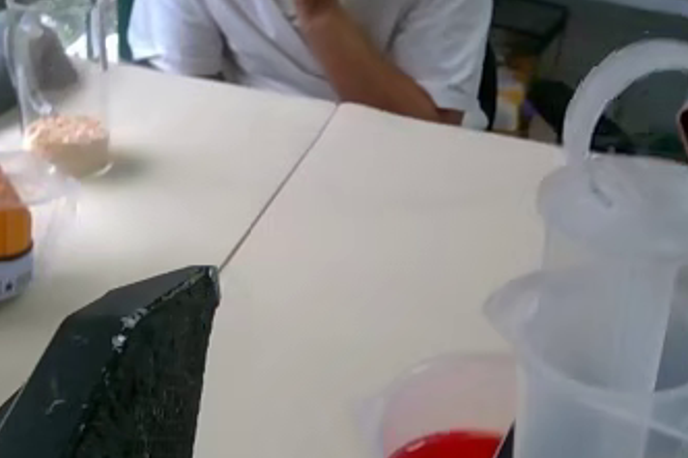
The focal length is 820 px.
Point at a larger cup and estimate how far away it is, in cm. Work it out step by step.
Location: (54, 19)
Edge pixels: (14, 82), (105, 80)
Apparent size = √((105 − 14)² + (82 − 80)²) = 91 px
Actual size ≈ 6.0 cm
Distance from the camera = focal length × actual size / apparent size = 820 × 6.0 / 91 = 54.1 cm
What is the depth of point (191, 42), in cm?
103.9
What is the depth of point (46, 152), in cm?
56.1
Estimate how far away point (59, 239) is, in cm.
50.2
